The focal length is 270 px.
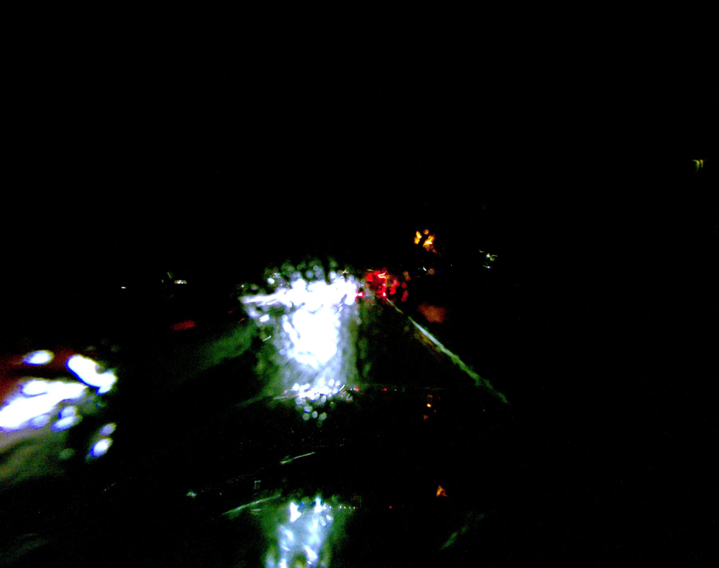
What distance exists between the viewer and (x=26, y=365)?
2.28 m

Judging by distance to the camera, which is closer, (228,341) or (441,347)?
(228,341)

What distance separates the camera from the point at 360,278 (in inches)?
549

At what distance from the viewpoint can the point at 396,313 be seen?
1360cm

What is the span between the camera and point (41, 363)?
2.32 meters

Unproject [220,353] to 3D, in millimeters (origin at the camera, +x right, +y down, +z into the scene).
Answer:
(-2205, 1073, 4133)

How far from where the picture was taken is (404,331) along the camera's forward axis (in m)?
8.41

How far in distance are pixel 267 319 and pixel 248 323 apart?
0.80 m

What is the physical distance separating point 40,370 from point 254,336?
9.93 feet

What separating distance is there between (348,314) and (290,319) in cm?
299

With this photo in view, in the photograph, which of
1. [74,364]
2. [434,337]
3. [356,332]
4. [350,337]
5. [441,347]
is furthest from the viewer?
[356,332]

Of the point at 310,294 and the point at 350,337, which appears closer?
the point at 350,337

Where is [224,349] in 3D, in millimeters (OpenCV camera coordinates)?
(-2192, 1036, 4224)

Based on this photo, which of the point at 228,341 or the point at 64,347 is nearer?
the point at 64,347

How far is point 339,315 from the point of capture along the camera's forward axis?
42.7 ft

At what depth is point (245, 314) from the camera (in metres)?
5.07

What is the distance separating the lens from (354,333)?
8.13 m

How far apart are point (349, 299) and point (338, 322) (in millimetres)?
3559

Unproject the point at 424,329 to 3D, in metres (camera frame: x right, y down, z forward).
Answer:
(1.84, 1.41, 8.23)

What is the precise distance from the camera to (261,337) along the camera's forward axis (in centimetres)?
551

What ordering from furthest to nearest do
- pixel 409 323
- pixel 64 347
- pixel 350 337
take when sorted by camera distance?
pixel 409 323 > pixel 350 337 > pixel 64 347

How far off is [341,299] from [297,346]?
23.7 ft

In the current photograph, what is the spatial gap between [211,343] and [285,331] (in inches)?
205
